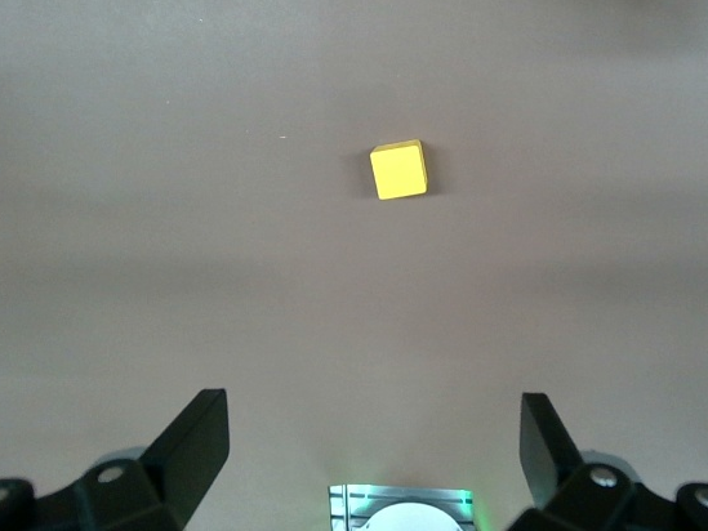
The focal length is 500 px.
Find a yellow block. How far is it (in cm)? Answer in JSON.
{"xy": [399, 166], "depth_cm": 50.5}
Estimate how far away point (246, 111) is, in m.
0.55
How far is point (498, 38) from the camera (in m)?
0.51
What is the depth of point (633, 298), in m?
0.58
